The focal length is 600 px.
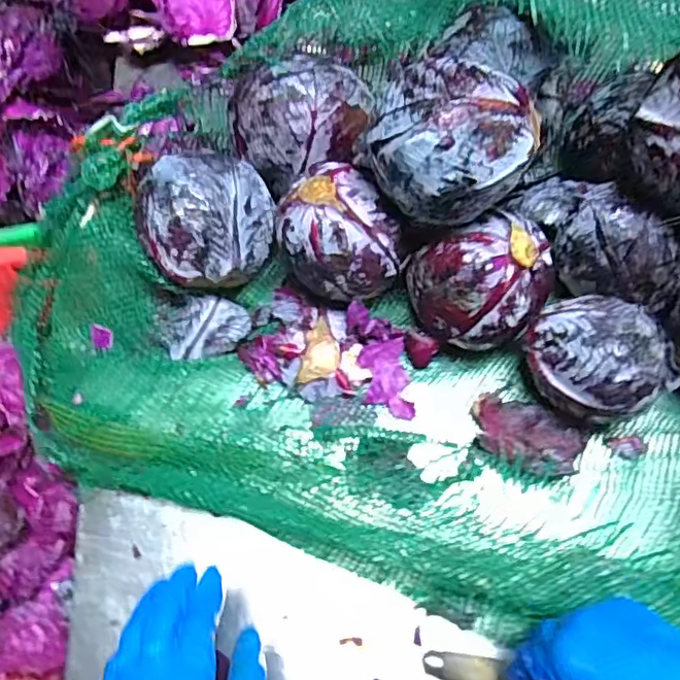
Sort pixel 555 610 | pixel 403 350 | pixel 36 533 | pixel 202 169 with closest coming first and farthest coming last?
pixel 555 610 < pixel 202 169 < pixel 403 350 < pixel 36 533

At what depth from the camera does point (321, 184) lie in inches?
18.58

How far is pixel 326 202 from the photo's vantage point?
466 mm

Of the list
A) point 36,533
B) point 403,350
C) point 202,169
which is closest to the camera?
point 202,169

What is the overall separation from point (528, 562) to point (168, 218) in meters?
0.373

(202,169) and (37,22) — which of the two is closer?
(202,169)

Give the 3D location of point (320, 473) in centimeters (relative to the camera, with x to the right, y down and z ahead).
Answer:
(-1.5, 10.3, 46.4)

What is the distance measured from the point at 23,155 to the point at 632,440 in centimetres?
82.5

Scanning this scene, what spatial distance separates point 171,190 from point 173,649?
328mm

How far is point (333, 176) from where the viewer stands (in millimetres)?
476

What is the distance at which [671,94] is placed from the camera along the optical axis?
0.421 meters

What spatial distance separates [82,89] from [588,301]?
0.749 meters

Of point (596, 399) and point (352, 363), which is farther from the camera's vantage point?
point (352, 363)

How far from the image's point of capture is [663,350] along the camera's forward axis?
0.443m

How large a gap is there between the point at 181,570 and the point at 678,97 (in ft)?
1.532

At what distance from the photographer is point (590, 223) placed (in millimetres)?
480

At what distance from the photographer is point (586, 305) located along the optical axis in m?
0.462

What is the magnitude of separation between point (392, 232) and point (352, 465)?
18.6 centimetres

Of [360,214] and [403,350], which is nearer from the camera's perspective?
[360,214]

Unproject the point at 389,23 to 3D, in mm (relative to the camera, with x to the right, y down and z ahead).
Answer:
(42, -269, 512)

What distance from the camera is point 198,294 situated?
1.751 feet

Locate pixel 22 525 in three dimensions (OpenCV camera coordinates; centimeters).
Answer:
(-44.5, 26.0, 84.5)

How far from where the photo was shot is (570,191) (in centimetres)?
54.7
